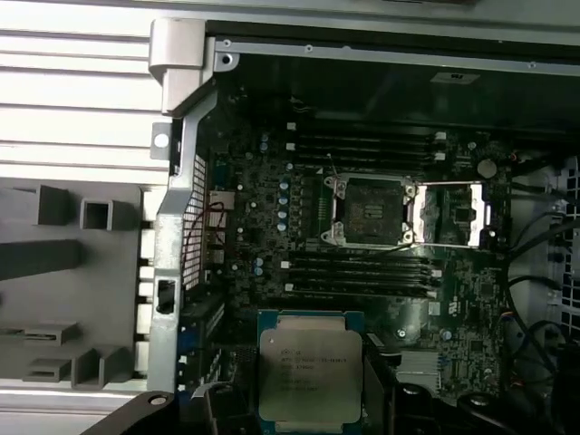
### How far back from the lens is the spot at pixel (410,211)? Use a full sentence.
The spot at pixel (410,211) appears at a camera distance of 0.359 m.

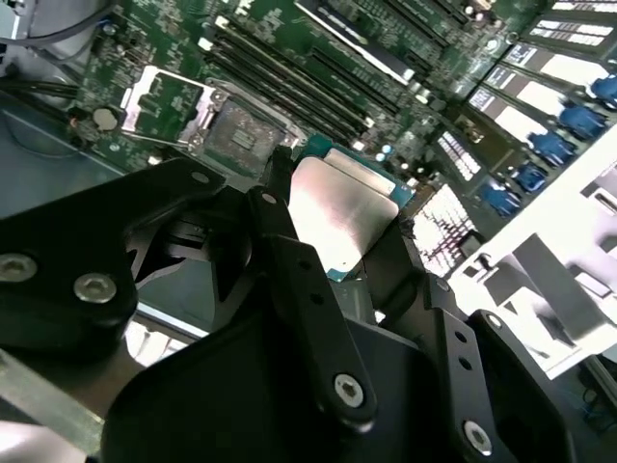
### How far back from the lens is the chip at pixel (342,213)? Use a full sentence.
The chip at pixel (342,213) appears at a camera distance of 0.147 m.

